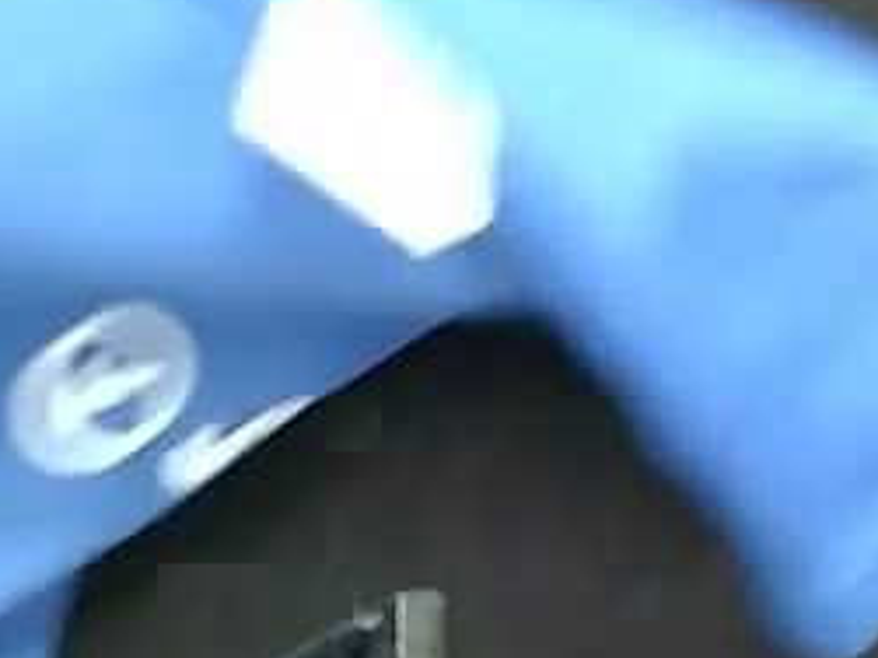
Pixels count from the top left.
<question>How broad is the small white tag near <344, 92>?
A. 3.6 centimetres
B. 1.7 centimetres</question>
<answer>B.</answer>
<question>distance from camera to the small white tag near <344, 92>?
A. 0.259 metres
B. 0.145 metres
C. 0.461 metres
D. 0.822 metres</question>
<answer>B.</answer>
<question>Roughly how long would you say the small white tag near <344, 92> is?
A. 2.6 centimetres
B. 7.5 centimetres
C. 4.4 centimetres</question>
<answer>A.</answer>
